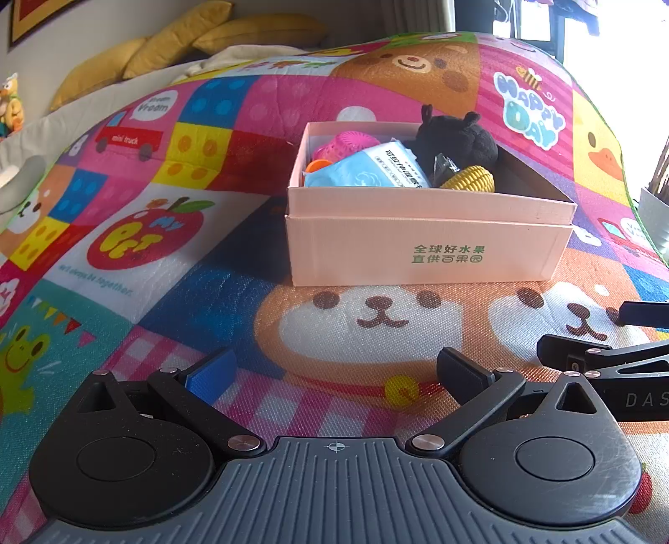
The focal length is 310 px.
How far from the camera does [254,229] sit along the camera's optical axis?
0.26 meters

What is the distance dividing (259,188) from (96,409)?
299mm

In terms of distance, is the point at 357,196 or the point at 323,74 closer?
the point at 357,196

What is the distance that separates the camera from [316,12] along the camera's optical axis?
2.585 feet

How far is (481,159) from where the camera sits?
243 millimetres

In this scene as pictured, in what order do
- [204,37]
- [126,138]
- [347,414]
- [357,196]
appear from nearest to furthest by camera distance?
[347,414] < [357,196] < [126,138] < [204,37]

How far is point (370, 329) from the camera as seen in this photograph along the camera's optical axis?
0.565 feet

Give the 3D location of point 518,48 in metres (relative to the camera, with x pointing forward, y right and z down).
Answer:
(0.372, 0.328, -0.404)

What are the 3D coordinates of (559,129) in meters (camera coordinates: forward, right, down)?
(0.355, 0.351, -0.227)

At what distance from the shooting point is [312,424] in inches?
4.99

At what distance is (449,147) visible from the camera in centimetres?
25.1

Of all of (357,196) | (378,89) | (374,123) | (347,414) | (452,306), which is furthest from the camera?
(378,89)

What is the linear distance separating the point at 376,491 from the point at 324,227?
5.66 inches

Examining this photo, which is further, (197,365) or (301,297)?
(301,297)

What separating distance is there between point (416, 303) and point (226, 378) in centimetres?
11.9

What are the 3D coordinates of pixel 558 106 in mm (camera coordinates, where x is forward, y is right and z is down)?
(353, 362, -272)

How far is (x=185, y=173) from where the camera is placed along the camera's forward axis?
0.36m

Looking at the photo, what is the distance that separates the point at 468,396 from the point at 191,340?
0.14 meters

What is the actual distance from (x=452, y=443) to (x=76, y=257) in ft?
1.12

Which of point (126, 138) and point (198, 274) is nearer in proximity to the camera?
point (198, 274)

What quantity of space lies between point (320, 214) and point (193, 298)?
3.95 inches

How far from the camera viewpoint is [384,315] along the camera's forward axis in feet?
0.60

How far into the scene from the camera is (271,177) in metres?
0.35
